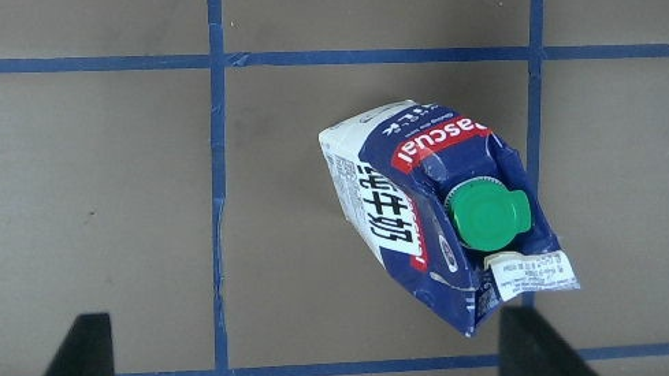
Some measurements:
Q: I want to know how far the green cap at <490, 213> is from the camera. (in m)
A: The green cap at <490, 213> has a depth from the camera of 0.286m.
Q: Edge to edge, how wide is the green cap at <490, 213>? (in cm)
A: The green cap at <490, 213> measures 3.5cm across.
